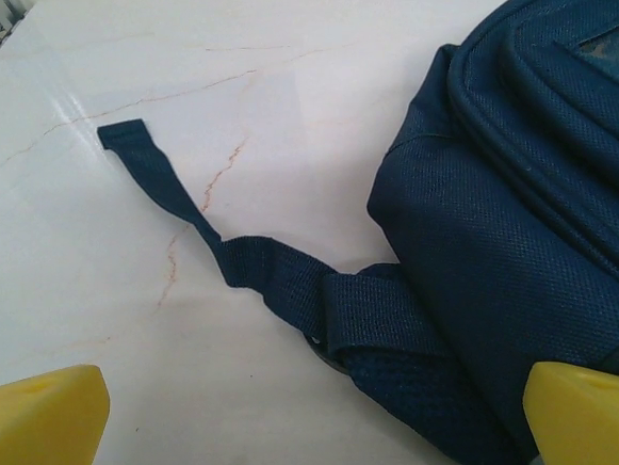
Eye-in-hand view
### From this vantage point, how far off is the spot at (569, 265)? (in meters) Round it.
0.09 m

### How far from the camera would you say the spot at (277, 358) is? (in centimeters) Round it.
15 cm

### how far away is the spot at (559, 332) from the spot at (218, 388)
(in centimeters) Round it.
11 cm

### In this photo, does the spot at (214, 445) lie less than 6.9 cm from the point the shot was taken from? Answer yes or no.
no

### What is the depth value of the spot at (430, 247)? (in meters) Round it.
0.12 m

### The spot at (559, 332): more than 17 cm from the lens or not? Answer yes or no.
no

